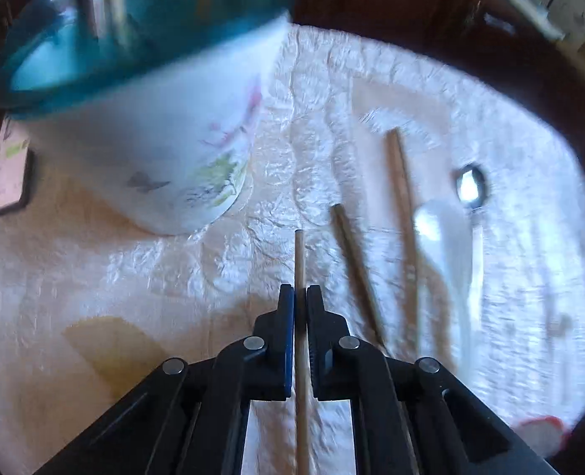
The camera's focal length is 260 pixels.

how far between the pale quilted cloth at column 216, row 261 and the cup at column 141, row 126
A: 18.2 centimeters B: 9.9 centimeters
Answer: B
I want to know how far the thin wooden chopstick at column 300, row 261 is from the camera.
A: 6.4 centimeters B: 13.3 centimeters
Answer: B
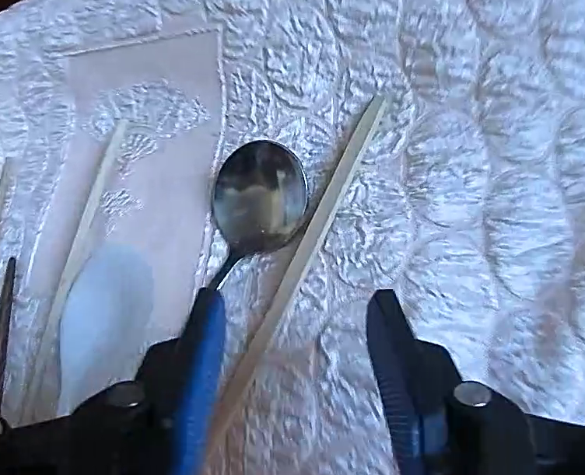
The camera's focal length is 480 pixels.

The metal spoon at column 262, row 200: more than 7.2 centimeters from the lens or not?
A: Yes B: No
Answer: A
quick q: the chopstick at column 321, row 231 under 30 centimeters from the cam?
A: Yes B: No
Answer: A
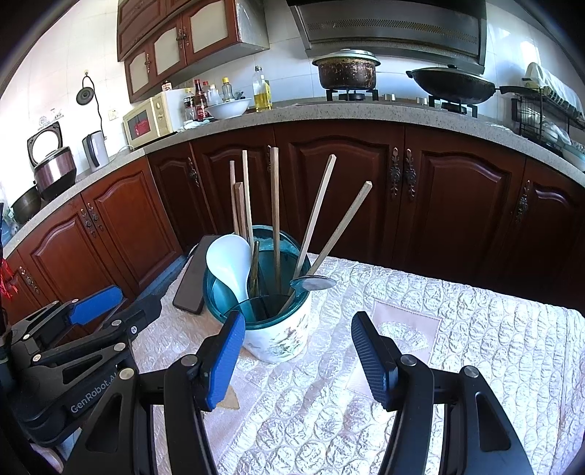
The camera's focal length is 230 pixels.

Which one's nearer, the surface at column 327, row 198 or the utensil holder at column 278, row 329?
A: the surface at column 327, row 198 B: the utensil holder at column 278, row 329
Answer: B
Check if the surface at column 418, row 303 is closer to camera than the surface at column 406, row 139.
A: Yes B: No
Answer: A
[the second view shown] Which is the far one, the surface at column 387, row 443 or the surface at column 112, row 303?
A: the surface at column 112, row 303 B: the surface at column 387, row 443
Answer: A
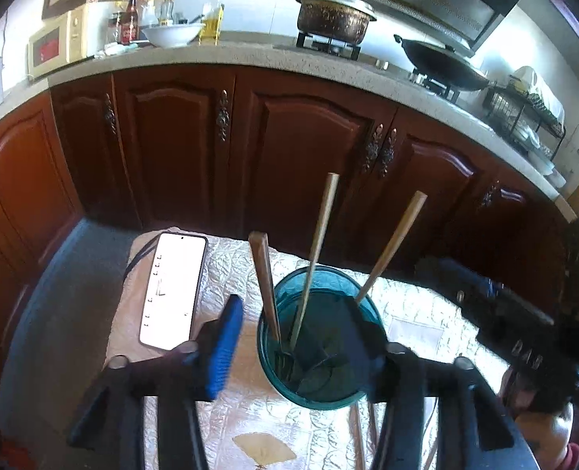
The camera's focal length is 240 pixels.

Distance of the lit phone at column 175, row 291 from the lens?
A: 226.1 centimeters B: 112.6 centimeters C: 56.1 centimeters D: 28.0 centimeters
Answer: D
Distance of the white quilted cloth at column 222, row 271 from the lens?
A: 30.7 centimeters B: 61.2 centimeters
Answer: A
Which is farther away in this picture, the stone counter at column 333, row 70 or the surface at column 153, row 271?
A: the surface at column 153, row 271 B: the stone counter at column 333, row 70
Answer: B
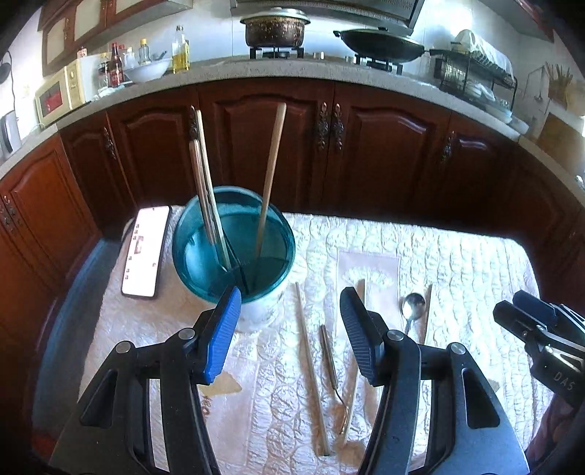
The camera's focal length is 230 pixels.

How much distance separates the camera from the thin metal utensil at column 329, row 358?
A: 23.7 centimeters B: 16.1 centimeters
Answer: A
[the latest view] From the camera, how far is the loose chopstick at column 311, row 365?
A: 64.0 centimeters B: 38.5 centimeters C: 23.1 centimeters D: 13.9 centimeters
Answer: C
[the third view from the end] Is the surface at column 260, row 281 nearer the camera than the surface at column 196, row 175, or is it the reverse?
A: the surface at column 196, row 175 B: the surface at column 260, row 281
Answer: B
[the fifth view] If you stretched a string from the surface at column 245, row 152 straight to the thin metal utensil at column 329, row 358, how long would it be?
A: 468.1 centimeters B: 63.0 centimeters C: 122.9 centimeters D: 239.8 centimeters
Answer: B
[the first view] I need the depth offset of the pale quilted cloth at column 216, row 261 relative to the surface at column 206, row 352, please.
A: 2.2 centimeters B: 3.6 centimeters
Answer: A
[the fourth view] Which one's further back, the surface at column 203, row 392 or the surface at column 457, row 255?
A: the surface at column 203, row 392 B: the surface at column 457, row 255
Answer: B
